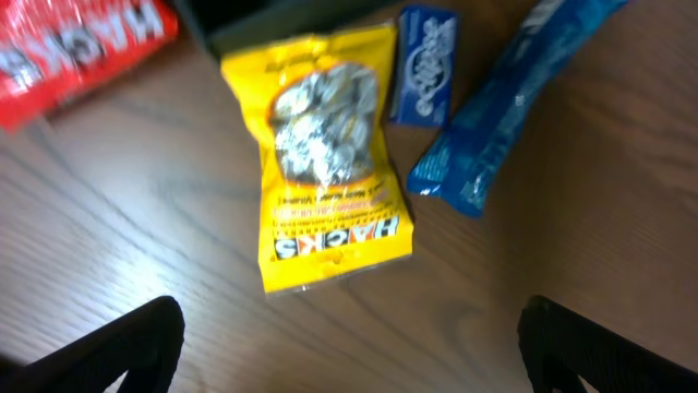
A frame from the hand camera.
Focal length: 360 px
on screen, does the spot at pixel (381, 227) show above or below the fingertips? above
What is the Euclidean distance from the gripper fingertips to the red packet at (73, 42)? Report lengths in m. 0.217 metres
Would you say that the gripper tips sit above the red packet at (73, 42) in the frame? no
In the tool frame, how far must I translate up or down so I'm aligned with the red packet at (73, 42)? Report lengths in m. up: 0.068 metres
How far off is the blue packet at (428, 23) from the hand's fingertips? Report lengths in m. 0.207 metres
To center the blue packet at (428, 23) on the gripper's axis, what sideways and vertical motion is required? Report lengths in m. right: 0.053 metres and up: 0.078 metres
